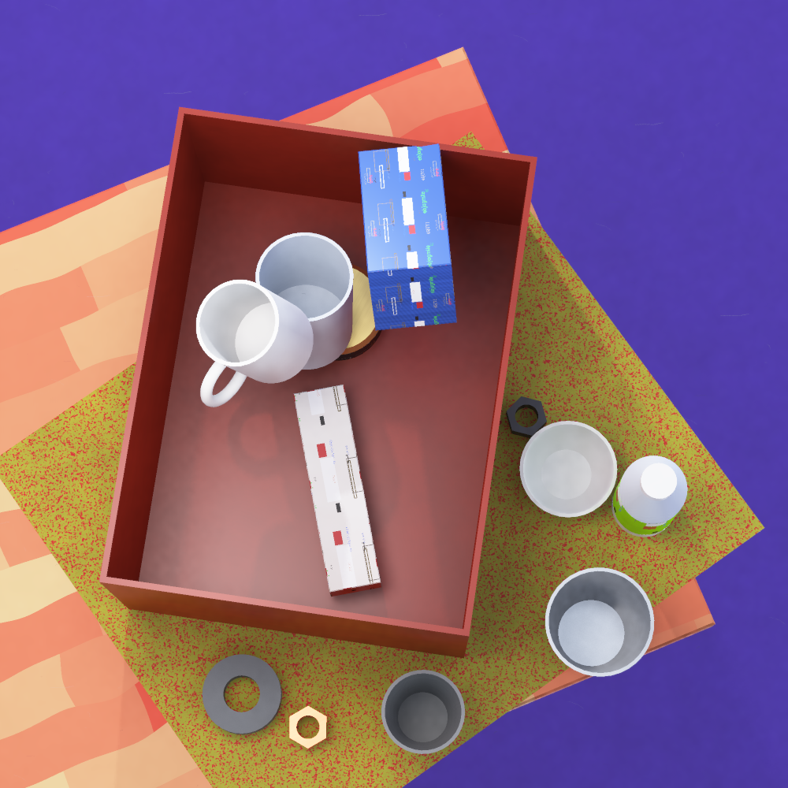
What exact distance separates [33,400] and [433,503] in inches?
14.64

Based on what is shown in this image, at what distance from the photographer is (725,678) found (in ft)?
10.455

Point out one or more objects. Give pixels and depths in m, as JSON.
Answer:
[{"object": "bottle", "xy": [648, 496], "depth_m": 2.176}, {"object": "mug", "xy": [313, 288], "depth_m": 2.315}]

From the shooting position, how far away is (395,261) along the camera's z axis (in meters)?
2.093

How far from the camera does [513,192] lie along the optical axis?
225.5cm

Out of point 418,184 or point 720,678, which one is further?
point 720,678

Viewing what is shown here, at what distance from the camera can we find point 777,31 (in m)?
3.334

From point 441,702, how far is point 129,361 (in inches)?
16.35

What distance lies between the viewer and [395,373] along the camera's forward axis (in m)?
2.342

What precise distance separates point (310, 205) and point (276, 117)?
3.177 ft

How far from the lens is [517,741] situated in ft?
10.416

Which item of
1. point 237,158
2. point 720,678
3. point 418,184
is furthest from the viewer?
point 720,678

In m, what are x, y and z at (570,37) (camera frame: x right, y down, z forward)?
(0.225, -0.456, 3.335)

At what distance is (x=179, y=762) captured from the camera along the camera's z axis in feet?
7.495

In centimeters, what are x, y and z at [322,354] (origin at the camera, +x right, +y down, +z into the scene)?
(-6.2, -3.5, 226.6)

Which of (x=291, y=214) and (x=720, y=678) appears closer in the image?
(x=291, y=214)

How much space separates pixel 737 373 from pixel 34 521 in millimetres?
1204

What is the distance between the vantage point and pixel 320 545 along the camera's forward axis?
7.593 ft
